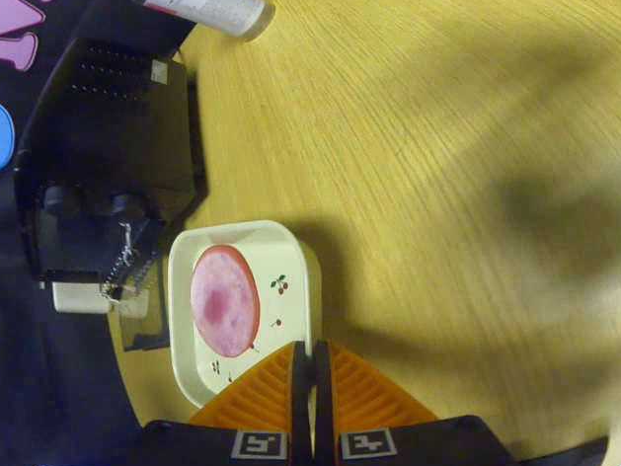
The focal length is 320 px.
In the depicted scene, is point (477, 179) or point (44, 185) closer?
point (477, 179)

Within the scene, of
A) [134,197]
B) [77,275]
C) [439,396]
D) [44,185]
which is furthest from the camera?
[77,275]

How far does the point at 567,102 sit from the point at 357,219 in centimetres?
13.3

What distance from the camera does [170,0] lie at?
0.197m

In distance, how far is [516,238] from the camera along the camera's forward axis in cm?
11.8

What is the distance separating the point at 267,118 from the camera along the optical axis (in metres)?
0.249

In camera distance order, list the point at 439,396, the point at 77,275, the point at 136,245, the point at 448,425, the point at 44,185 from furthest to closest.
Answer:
the point at 77,275 > the point at 136,245 > the point at 44,185 > the point at 439,396 > the point at 448,425

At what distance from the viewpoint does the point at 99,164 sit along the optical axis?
22.6cm

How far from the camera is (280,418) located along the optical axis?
0.283 ft

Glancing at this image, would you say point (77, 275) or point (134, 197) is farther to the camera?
point (77, 275)

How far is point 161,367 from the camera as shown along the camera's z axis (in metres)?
0.434

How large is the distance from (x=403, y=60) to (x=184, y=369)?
0.962ft

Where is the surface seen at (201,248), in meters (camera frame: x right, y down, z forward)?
(-0.081, 0.014, 0.233)

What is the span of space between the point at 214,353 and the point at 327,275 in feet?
0.363

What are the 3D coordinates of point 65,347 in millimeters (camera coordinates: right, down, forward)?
(-703, 392, 677)

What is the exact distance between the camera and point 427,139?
149 mm

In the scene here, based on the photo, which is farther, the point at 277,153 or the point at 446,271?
the point at 277,153

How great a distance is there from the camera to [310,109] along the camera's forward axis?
0.212 m

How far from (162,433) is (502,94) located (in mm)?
195

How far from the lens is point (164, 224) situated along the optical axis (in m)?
0.325

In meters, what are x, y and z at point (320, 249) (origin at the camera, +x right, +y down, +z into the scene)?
(0.006, 0.012, 0.204)

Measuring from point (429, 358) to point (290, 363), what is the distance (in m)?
0.072

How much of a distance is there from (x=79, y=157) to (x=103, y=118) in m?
0.057
